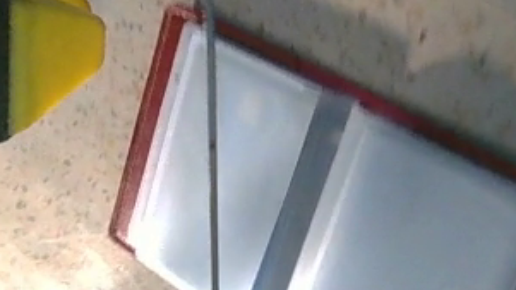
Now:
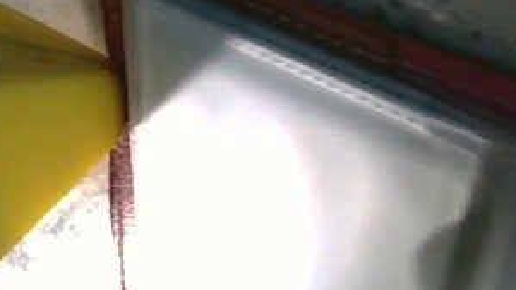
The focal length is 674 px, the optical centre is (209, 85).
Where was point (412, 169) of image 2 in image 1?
[290, 107]
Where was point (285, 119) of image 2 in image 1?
[243, 91]
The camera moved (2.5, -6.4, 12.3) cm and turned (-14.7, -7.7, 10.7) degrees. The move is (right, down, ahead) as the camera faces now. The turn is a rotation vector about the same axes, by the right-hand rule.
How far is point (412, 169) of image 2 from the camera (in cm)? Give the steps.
Match in image 1: (290, 107)
Lens distortion: small
Corrected for the turn = (290, 107) rotated by (14.7, 7.7, -10.7) degrees = (374, -95)
Shift in y = -95 - 169 = -264 px
Pixels from centre = -95 - 85 = -180 px
Depth = (focal length × move down - pixels from centre × move ahead) / shift = (674 × (-6.4) - (-180) × 12.3) / (-264) = (-4313.6 - (-2214)) / (-264) = -2099.6 / (-264) = 8.0 cm
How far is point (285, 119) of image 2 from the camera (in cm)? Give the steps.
Match in image 1: (243, 91)
Lens distortion: small
Corrected for the turn = (243, 91) rotated by (14.7, 7.7, -10.7) degrees = (321, -102)
Shift in y = -102 - 119 = -221 px
Pixels from centre = -102 - 85 = -187 px
Depth = (focal length × move down - pixels from centre × move ahead) / shift = (674 × (-6.4) - (-187) × 12.3) / (-221) = (-4313.6 - (-2300.1)) / (-221) = -2013.5 / (-221) = 9.1 cm
